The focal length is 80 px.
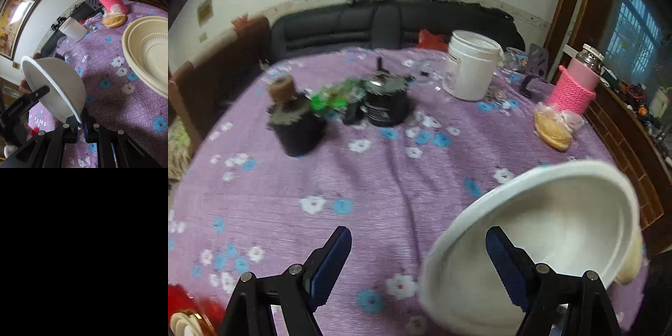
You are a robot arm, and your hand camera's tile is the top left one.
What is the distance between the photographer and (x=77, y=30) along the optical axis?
274mm

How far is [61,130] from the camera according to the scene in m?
0.063

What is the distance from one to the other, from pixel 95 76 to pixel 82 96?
0.081 meters

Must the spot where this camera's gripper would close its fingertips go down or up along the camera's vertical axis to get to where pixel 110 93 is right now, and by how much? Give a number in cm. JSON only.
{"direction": "up", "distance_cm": 2.9}

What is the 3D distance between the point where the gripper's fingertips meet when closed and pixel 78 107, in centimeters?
4.8

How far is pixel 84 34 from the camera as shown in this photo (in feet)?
0.971

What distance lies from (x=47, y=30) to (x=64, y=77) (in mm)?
1723

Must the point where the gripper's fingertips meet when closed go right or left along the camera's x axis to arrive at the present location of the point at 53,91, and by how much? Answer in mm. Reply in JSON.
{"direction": "left", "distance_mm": 64}

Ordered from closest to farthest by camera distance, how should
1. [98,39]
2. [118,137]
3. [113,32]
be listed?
[118,137]
[113,32]
[98,39]

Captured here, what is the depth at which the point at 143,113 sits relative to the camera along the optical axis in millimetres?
82

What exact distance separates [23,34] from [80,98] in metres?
2.041

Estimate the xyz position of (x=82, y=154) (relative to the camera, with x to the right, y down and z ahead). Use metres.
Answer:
(0.000, 0.137, 0.110)

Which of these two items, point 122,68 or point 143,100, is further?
point 122,68

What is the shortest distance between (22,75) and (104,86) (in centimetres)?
306.6

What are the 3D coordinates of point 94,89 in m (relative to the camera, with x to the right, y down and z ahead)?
(0.022, 0.010, 0.159)

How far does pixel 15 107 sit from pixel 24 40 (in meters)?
2.019

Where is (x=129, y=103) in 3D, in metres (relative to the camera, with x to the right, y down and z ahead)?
(0.068, 0.027, 0.102)

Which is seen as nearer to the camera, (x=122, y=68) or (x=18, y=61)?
(x=122, y=68)

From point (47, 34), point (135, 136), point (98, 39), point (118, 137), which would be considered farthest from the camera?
point (47, 34)

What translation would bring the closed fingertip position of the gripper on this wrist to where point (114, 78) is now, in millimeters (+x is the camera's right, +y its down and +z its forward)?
(63, -56, 11)

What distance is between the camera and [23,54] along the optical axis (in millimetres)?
1551

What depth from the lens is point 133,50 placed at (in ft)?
0.308

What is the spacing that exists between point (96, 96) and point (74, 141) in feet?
0.329

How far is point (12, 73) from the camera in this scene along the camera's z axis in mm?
2021

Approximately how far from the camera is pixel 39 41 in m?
1.386

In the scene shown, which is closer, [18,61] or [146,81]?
[146,81]

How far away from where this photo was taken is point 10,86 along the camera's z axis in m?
2.236
